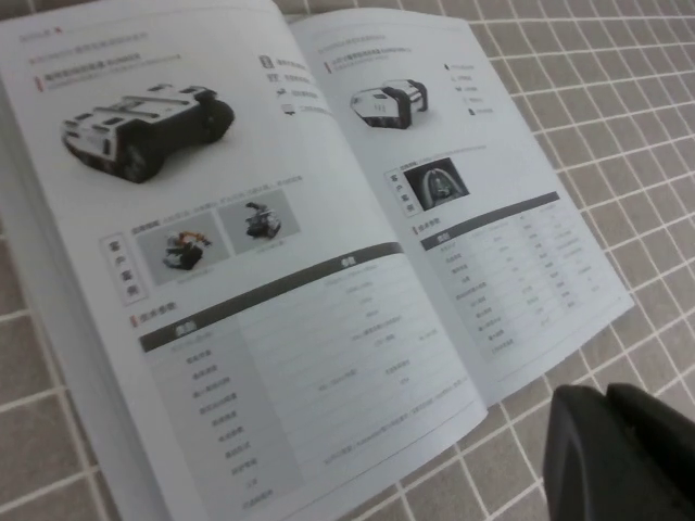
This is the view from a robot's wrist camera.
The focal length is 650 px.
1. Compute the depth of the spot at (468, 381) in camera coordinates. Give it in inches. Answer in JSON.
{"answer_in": 15.4}
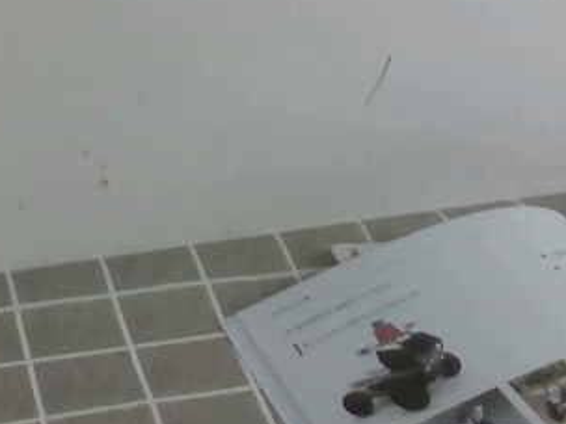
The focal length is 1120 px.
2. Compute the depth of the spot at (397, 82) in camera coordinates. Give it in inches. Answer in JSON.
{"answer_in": 23.4}
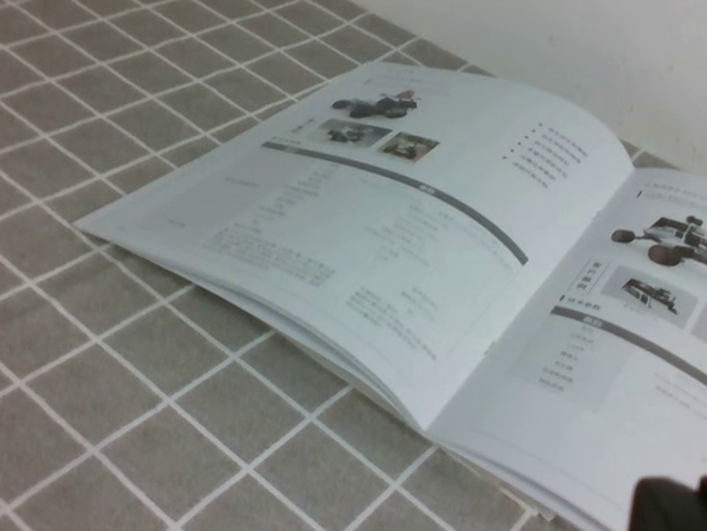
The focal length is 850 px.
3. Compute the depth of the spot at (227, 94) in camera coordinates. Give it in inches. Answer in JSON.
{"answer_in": 22.5}
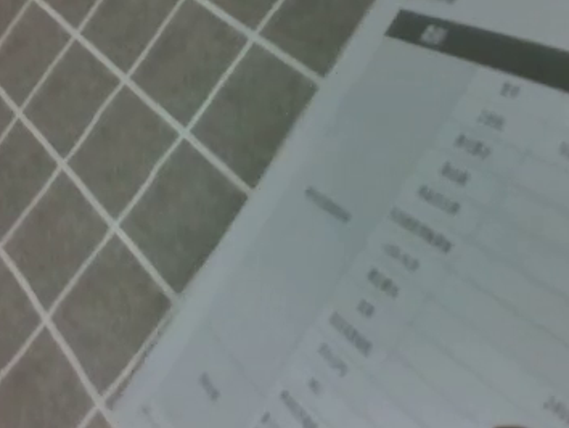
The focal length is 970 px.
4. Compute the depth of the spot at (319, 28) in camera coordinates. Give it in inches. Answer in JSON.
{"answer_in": 12.5}
